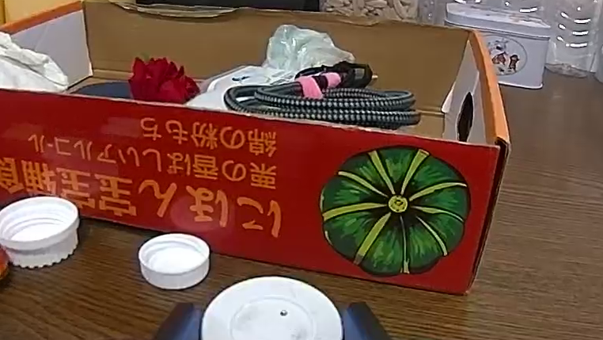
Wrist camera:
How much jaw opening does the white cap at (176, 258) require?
3.1cm.

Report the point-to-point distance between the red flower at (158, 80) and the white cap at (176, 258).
13.0cm.

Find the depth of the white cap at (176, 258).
25.2cm.

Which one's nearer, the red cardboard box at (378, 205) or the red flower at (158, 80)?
The red cardboard box.

